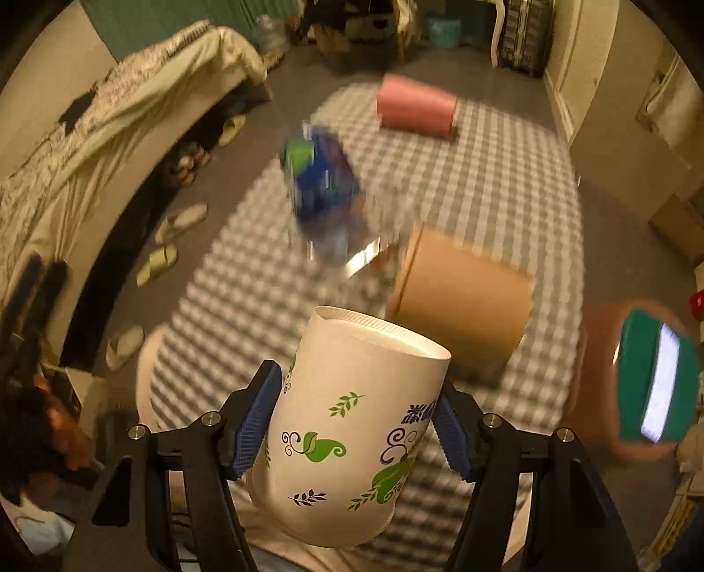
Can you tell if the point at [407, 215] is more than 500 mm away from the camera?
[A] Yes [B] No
B
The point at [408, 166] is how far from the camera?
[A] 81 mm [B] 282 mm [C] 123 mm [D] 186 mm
B
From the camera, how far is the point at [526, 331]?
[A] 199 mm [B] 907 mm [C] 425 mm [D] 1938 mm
A
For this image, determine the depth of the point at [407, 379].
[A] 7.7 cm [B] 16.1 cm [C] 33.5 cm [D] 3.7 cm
A
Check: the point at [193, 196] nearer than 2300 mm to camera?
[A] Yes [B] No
A
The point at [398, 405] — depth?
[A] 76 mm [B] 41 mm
A
